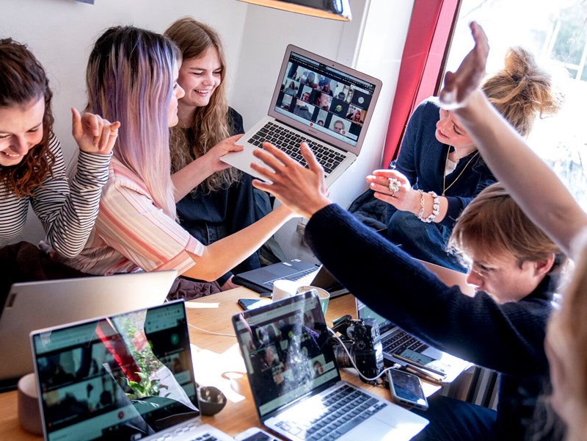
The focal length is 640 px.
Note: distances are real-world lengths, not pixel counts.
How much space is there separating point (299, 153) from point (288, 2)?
0.94 m

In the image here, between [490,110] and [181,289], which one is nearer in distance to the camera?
[490,110]

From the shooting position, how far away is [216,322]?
179 cm

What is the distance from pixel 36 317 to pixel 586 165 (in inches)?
108

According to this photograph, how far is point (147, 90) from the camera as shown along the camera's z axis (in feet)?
6.33

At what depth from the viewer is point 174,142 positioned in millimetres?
2635

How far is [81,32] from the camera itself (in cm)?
271

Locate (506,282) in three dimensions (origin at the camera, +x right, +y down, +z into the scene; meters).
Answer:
(0.51, 0.15, 1.54)

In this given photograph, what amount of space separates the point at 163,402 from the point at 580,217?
876 mm

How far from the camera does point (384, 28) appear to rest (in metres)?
3.33

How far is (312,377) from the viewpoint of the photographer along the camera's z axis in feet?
4.99

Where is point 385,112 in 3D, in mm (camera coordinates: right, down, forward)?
(509, -598, 3555)

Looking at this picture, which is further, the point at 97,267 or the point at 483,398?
the point at 483,398

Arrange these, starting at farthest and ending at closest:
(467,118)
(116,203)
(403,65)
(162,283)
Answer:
(403,65), (116,203), (162,283), (467,118)

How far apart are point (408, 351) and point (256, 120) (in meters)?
2.00

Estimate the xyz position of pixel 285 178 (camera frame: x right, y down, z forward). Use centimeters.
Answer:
(-2, -9, 131)

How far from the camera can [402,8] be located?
3.38 meters

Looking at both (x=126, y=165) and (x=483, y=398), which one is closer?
(x=126, y=165)

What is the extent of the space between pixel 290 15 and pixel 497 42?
1.08m

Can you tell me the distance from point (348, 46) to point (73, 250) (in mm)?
1935

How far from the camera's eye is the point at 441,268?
2182mm

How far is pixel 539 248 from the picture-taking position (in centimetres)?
148

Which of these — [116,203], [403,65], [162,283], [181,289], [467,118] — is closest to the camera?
[467,118]
